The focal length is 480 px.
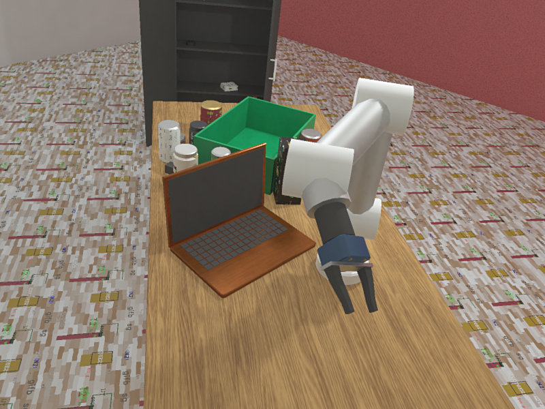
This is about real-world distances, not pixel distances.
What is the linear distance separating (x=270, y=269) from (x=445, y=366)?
42.6 centimetres

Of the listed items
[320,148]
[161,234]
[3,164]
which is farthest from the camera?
[3,164]

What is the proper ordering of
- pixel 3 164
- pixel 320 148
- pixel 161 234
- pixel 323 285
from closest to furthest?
pixel 320 148 < pixel 323 285 < pixel 161 234 < pixel 3 164

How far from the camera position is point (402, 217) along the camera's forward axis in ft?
8.245

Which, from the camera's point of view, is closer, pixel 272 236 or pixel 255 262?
pixel 255 262

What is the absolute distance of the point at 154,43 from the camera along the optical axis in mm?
2583

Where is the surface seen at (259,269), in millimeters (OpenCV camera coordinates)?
(-30, 153, 1122)

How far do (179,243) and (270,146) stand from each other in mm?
619

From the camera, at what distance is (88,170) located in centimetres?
256.7

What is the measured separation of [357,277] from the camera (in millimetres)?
1118

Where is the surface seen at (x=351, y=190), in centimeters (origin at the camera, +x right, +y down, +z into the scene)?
(16.8, -3.0, 101.6)

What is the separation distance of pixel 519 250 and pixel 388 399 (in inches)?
71.21

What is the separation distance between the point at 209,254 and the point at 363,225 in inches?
14.68

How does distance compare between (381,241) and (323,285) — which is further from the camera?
(381,241)

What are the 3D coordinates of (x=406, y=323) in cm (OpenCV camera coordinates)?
(29.3, 26.0, 104.5)

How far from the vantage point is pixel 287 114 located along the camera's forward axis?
66.10 inches

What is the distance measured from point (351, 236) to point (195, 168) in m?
0.511

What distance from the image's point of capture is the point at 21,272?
1.902 meters

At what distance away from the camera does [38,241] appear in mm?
2061

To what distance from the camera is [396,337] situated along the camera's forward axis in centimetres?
101.0

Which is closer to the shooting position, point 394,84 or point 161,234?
point 394,84

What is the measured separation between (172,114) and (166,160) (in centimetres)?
37.1

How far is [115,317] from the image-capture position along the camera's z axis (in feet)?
5.779
